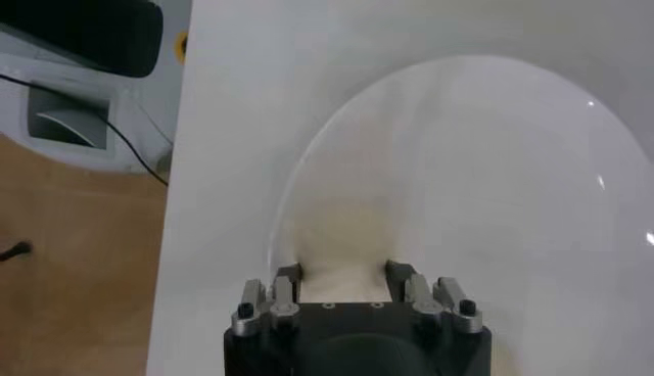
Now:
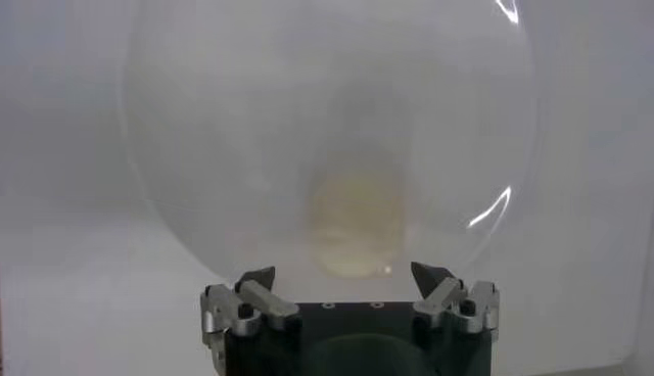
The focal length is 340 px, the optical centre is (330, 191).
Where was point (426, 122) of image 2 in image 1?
[546, 281]
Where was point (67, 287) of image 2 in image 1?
out of view
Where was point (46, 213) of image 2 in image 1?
[188, 347]
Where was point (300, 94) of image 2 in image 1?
[423, 251]
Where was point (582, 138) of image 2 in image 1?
out of view
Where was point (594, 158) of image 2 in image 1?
out of view
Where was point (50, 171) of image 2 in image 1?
[197, 310]
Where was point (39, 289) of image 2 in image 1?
out of view
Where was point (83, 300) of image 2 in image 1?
out of view
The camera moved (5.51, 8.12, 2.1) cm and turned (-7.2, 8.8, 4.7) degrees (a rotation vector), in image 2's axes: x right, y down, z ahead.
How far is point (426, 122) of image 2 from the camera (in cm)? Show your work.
Same point in image 1: (546, 281)
Lens distortion: small
Corrected for the turn = (546, 281) rotated by (7.2, -8.8, -4.7) degrees = (479, 217)
Shift in y = 217 - 122 = 95 px
Pixels from centre = 217 - 191 = 26 px
Depth = (focal length * move down - pixels from centre * move ahead) / shift = (340 * 8.12 - 26 * 2.1) / 95 = (2760.8 - 54.6) / 95 = 2706.2 / 95 = 28.5 cm
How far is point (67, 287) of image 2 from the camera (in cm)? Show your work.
Same point in image 1: out of view, so can't triangulate
Depth ≈ 23.4 cm
